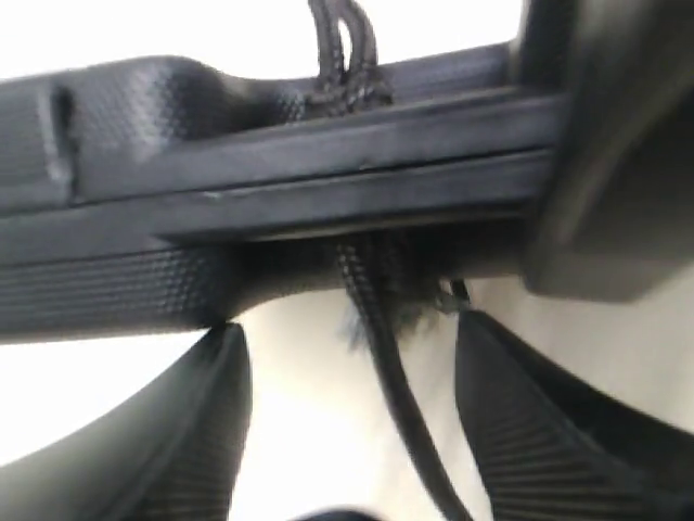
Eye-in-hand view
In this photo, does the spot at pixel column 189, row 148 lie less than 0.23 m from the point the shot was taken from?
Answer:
yes
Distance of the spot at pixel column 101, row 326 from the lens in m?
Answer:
0.100 m
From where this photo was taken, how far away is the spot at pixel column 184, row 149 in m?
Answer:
0.093 m
